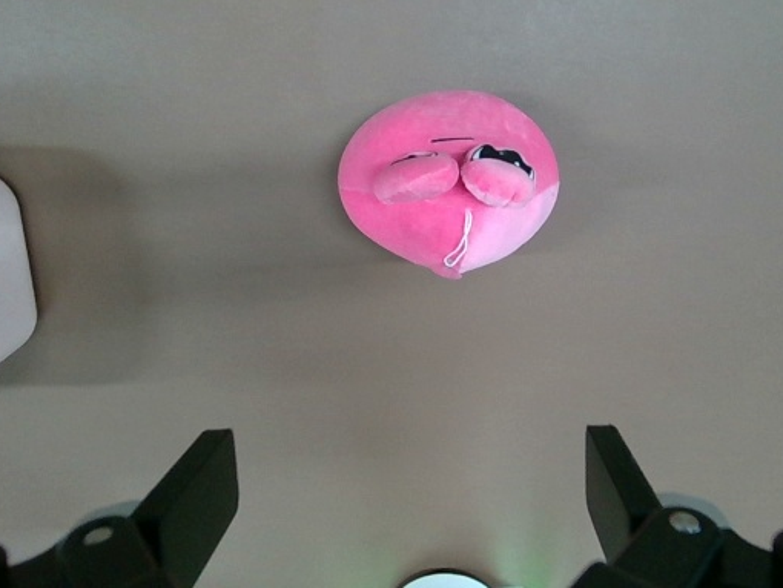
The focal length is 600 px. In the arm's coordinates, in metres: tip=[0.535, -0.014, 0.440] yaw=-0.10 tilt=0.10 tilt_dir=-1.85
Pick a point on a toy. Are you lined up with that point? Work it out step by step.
Toy: pixel (447, 194)
Spot straight below the gripper: (439, 216)
Offset right in the picture ≈ 0.006 m
Offset up in the picture ≈ 0.019 m
Picture right, in the arm's axes = (cos(yaw), sin(yaw)) = (cos(-0.10), sin(-0.10)) = (0.995, -0.100)
Picture up, in the arm's axes = (-sin(yaw), cos(yaw)) = (0.100, 0.995)
Move = offset right × picture right + offset up × picture up = 0.006 × (0.995, -0.100) + 0.019 × (0.100, 0.995) = (0.008, 0.018) m
New position = tip + move = (0.535, -0.014) + (0.008, 0.018) = (0.543, 0.004) m
Distance to move = √(0.008² + 0.018²) = 0.01970 m
Lined up (within 0.02 m)? 0.01970 < 0.02, so yes
